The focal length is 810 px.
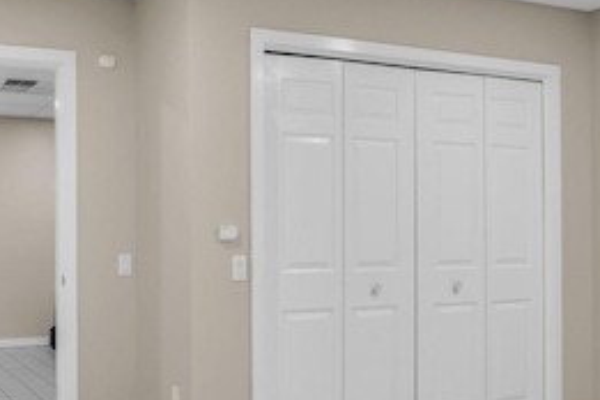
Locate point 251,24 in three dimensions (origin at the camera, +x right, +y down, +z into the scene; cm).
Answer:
(-27, -91, 431)

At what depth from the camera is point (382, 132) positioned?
4.71 metres

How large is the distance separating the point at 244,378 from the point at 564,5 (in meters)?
3.11

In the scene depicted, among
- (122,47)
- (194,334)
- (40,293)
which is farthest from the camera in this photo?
(40,293)

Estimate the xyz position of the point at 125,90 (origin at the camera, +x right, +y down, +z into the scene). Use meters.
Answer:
(-1.04, -0.64, 4.76)

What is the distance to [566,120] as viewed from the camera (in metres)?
5.38

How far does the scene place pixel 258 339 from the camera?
4207 mm

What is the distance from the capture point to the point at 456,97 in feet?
16.4

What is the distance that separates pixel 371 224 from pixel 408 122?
2.09 feet

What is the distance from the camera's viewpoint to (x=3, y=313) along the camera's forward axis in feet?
29.4

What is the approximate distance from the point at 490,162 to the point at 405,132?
659mm

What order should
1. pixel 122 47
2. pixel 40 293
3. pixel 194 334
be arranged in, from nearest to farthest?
pixel 194 334, pixel 122 47, pixel 40 293

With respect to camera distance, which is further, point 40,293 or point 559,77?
point 40,293

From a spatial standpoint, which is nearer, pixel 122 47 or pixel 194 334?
pixel 194 334

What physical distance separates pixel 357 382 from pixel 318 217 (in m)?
0.96

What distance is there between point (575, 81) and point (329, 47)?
1824 millimetres

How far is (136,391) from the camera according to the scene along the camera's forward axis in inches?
184

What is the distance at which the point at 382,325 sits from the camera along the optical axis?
465 cm

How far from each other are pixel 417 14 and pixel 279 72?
3.22ft

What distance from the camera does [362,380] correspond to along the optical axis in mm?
4560

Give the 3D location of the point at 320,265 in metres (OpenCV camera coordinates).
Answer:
(0.10, 0.36, 4.46)

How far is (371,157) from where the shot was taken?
466cm
